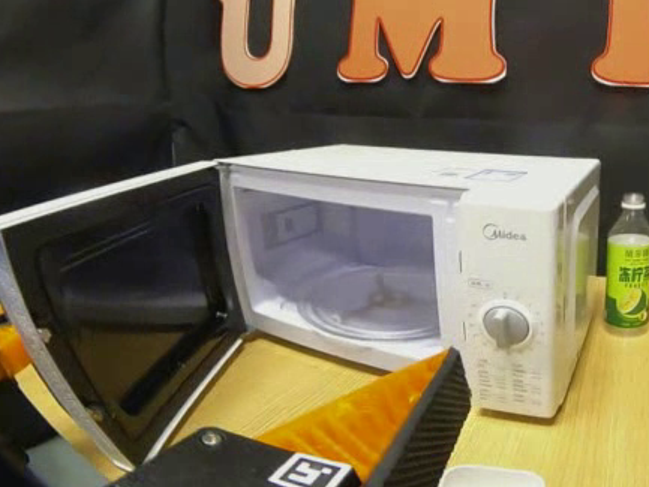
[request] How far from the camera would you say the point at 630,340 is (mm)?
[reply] 515 millimeters, roughly.
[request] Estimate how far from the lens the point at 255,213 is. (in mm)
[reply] About 623 millimeters from the camera.
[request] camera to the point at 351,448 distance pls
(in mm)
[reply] It's about 110 millimeters away.
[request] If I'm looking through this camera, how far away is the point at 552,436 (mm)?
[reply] Estimated at 385 millimeters.
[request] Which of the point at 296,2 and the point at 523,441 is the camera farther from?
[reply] That's the point at 296,2.
